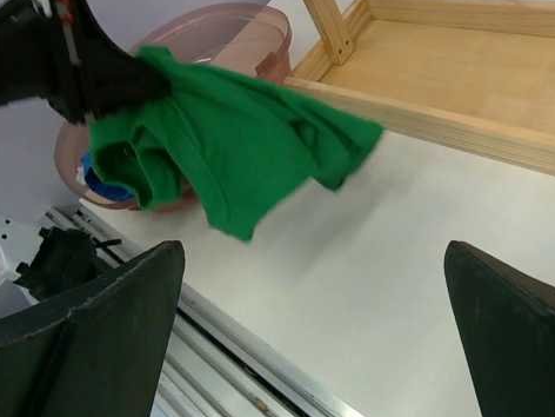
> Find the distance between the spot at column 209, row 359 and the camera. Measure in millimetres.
Somewhere near 562 mm.
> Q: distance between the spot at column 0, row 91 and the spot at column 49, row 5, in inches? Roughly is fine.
They're about 3 in apart.
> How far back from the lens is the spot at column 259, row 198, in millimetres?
Around 443 mm.
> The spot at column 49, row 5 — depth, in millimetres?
328 mm or so.
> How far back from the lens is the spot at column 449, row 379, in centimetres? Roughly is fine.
Looks like 43 cm.
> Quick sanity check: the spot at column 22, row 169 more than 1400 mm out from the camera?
nope
